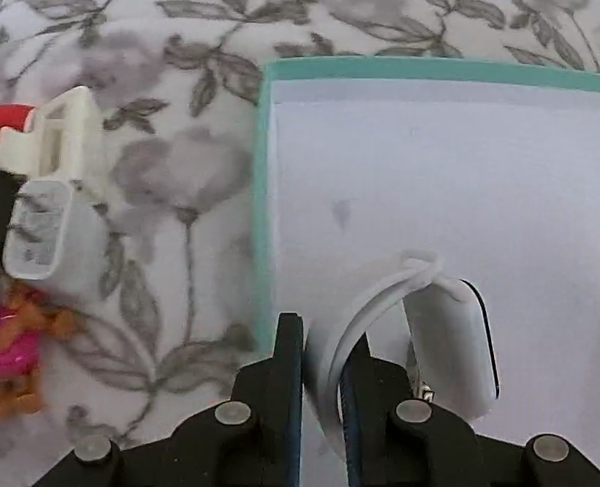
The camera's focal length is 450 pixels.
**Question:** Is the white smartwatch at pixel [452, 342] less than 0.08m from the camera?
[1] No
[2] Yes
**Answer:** 1

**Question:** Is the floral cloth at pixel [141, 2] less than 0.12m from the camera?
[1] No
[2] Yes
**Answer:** 1

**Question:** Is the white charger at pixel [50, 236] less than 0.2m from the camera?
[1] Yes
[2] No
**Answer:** 1

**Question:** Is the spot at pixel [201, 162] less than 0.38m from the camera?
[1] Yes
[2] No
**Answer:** 1

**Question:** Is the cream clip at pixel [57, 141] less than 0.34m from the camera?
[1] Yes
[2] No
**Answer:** 1

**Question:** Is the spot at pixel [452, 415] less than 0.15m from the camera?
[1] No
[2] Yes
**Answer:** 2

